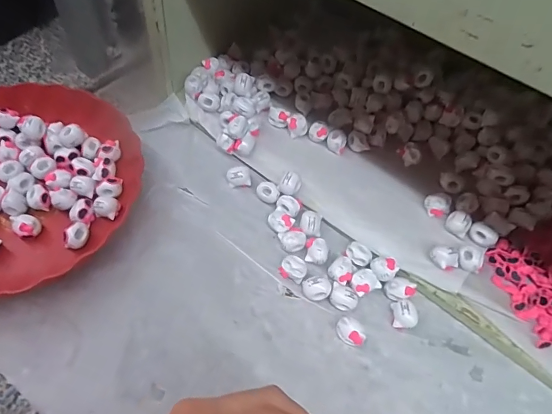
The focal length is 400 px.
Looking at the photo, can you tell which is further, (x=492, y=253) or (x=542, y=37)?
(x=492, y=253)

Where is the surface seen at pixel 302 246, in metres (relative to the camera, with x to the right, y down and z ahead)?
(0.025, 0.039, 0.399)

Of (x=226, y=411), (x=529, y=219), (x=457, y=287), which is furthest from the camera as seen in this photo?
(x=529, y=219)

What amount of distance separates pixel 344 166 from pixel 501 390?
9.99 inches

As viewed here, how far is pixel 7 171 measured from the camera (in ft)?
1.277

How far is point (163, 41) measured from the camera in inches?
16.61

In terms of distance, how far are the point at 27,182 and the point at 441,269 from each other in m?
0.422

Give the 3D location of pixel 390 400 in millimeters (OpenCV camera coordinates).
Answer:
(94, 162, 340)

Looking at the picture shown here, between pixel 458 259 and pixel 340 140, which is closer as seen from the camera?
pixel 458 259

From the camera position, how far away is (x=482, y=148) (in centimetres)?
46.9

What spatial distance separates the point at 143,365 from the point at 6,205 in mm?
209

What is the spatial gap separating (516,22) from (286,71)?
0.324m

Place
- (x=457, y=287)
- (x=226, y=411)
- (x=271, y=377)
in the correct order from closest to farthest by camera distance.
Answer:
(x=226, y=411) → (x=271, y=377) → (x=457, y=287)

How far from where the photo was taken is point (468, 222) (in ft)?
1.352

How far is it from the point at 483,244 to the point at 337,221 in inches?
5.63

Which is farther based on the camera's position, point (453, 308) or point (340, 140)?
point (340, 140)

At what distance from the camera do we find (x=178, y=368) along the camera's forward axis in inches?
12.97

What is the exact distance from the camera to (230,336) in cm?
35.2

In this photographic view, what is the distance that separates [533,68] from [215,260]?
0.933 feet

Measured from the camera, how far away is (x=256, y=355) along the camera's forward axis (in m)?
0.348

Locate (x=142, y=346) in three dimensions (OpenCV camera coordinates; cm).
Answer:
(-11.4, 11.9, 33.0)

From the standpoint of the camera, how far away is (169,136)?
46.7 centimetres

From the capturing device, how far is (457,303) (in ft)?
1.263
